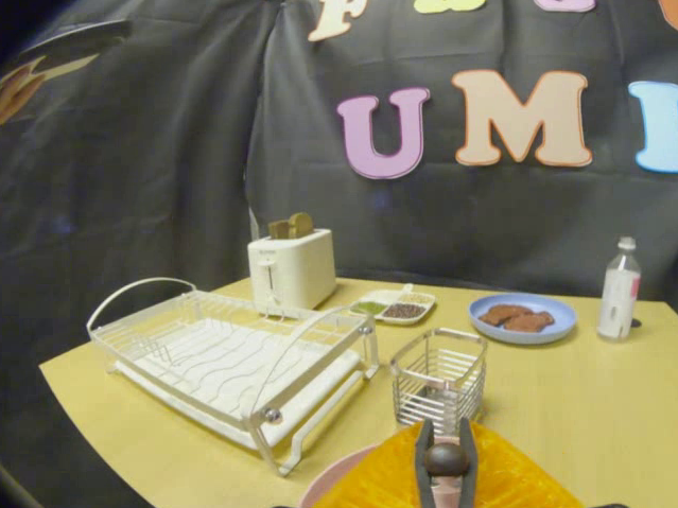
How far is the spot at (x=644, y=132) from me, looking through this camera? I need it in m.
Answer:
0.538 metres
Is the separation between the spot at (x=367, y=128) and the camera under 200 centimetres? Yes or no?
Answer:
Yes
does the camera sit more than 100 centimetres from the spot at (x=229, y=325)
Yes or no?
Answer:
No
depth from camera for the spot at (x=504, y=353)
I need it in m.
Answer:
0.455 metres
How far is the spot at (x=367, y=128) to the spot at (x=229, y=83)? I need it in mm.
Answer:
596 millimetres
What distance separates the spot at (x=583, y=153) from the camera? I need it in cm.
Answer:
64.5 centimetres
